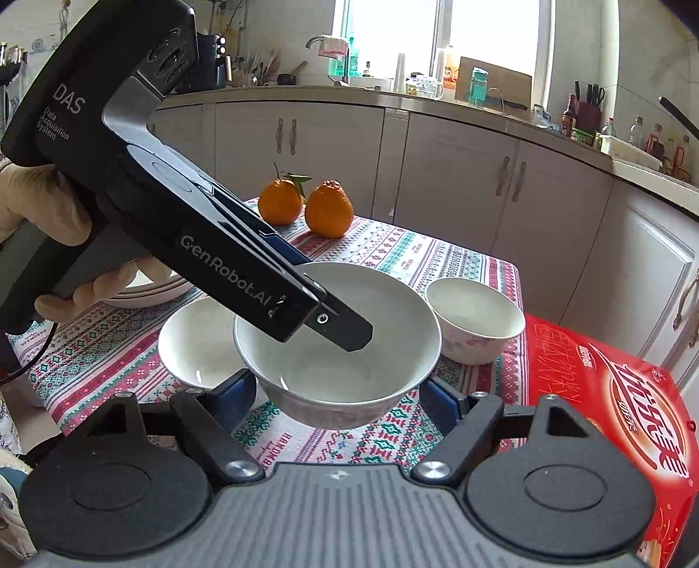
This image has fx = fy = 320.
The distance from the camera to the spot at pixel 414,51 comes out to 125.6 centimetres.
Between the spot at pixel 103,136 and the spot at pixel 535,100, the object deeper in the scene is the spot at pixel 535,100.
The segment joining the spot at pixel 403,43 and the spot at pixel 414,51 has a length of 7.4 centimetres.
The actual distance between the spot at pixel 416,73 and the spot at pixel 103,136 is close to 154.0 centimetres.
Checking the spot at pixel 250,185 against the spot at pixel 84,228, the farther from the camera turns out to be the spot at pixel 250,185.
